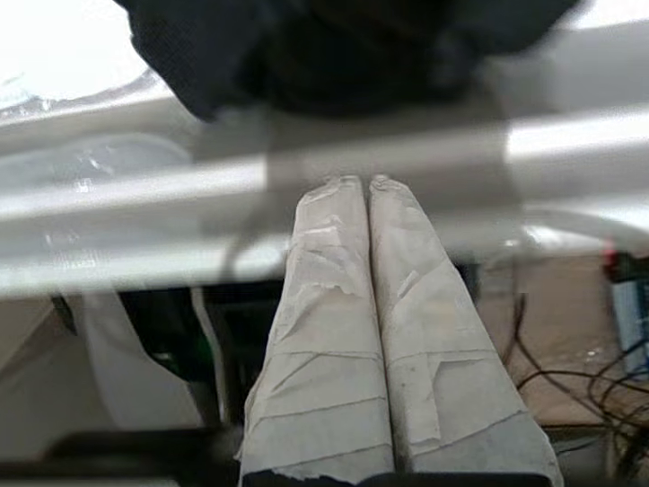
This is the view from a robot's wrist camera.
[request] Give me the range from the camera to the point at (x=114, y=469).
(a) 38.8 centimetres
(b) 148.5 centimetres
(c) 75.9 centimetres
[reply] a
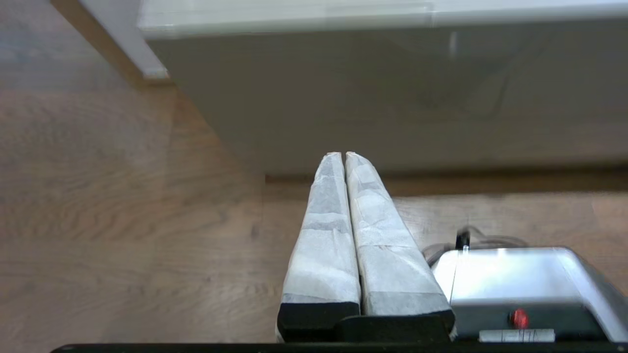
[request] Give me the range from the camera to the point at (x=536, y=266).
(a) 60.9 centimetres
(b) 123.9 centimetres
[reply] a
